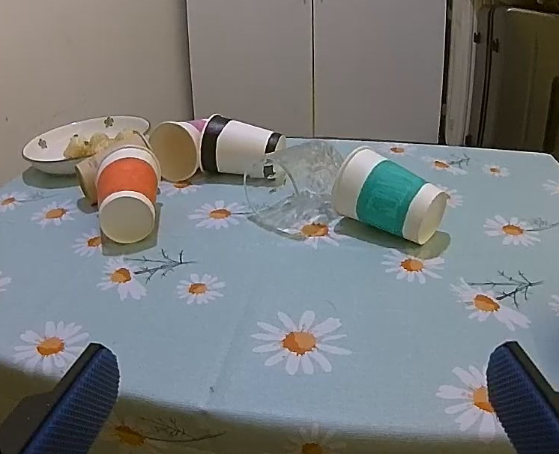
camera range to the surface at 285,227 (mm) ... 452
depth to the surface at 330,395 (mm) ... 266
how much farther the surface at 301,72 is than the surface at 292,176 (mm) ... 1231
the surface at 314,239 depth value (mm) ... 431
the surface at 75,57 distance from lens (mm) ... 1097
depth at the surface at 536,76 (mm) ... 1077
